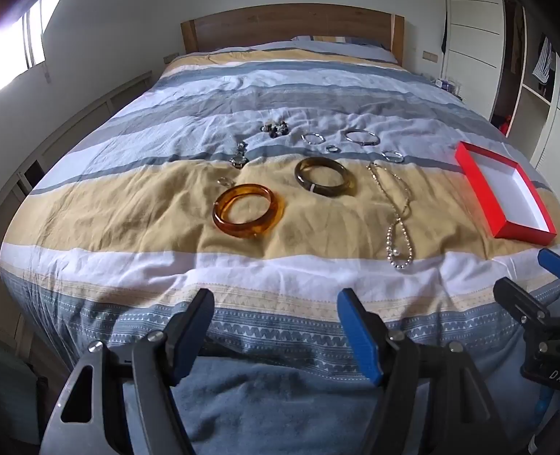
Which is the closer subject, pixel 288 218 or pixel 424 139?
pixel 288 218

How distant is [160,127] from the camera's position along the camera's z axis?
0.457 meters

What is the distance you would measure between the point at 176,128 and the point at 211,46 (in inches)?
64.46

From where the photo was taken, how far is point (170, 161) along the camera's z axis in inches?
13.30

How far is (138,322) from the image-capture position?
0.520 ft

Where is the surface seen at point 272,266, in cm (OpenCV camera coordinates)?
(-0.7, 3.6, 20.5)

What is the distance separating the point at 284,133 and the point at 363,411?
15.60 inches

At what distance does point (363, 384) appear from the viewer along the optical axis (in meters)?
0.131

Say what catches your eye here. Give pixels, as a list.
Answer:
- beaded gold necklace [398, 220]
- empty red box [504, 191]
- amber bangle [247, 210]
- dark olive bangle [325, 175]

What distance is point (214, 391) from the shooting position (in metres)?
0.124

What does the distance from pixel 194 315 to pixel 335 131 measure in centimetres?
39.8

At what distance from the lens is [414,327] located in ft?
0.502

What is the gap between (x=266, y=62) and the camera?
1018mm

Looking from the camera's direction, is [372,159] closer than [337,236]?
No

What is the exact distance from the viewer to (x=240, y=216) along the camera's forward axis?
0.802 feet

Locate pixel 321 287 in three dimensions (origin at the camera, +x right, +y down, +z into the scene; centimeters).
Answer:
(3.5, 5.0, 18.1)

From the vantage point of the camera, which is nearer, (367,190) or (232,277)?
(232,277)

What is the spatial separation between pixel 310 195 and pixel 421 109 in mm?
526
